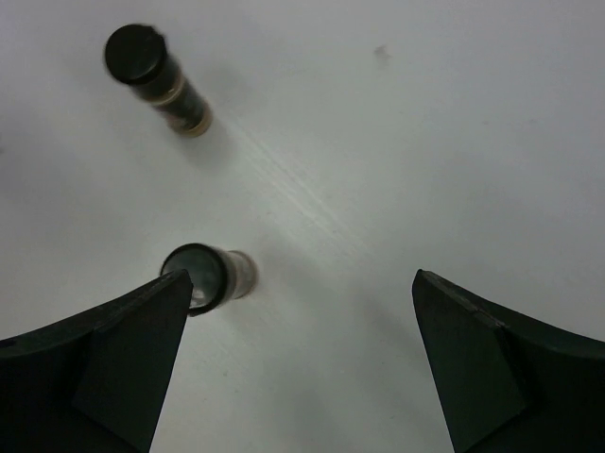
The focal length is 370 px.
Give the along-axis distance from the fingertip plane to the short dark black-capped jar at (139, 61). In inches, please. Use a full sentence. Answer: Along the tool axis, the short dark black-capped jar at (139, 61) sits beyond the tool tip by 5.5 inches.
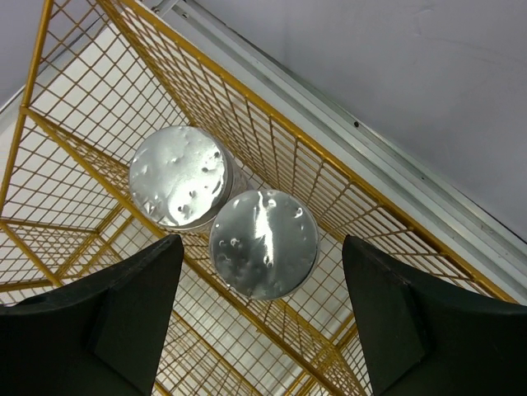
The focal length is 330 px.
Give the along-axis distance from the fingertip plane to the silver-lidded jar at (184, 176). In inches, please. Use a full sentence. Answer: Along the tool axis, the silver-lidded jar at (184, 176) sits beyond the tool tip by 1.5 inches.
